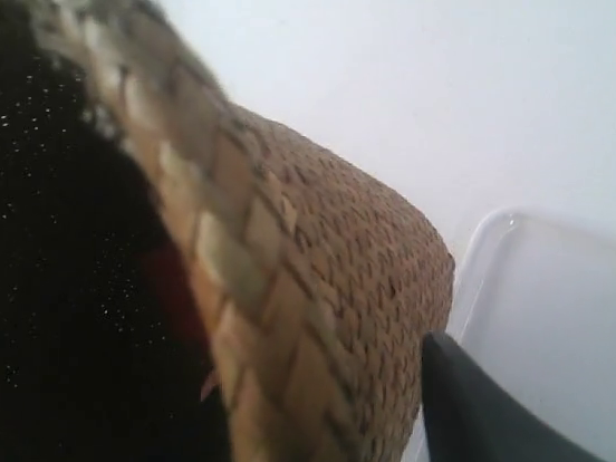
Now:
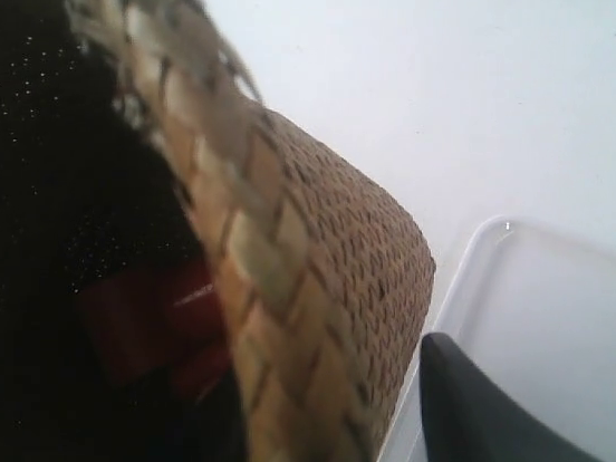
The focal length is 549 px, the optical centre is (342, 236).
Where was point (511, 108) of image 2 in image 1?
[517, 84]
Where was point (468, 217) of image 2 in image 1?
[471, 208]
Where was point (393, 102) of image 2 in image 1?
[389, 82]
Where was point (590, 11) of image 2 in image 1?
out of view
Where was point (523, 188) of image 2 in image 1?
[531, 173]
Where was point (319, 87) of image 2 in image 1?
[310, 69]
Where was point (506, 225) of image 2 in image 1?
[509, 219]
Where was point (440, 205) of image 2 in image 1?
[442, 196]
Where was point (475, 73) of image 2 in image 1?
[478, 44]
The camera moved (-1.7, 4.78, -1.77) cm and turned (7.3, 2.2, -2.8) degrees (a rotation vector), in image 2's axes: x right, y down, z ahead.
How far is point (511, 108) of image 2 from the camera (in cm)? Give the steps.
Match in image 1: (517, 84)
Lens distortion: small
With the camera's turn undone = (517, 84) rotated by (-7.3, -2.2, 2.8) degrees = (495, 166)
Shift in y = 166 - 108 = 58 px
Pixels from centre = 166 - 236 = -70 px
Depth = (focal length × move down - pixels from centre × move ahead) / shift = (549 × 4.78 - (-70) × (-1.77)) / 58 = (2624.22 - 123.9) / 58 = 2500.32 / 58 = 43.1 cm
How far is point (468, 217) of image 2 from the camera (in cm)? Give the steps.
Match in image 1: (471, 208)
Lens distortion: small
With the camera's turn undone = (471, 208) rotated by (-7.3, -2.2, 2.8) degrees = (449, 284)
Shift in y = 284 - 217 = 67 px
Pixels from centre = 284 - 236 = 48 px
Depth = (focal length × move down - pixels from centre × move ahead) / shift = (549 × 4.78 - 48 × (-1.77)) / 67 = (2624.22 - (-84.96)) / 67 = 2709.18 / 67 = 40.4 cm
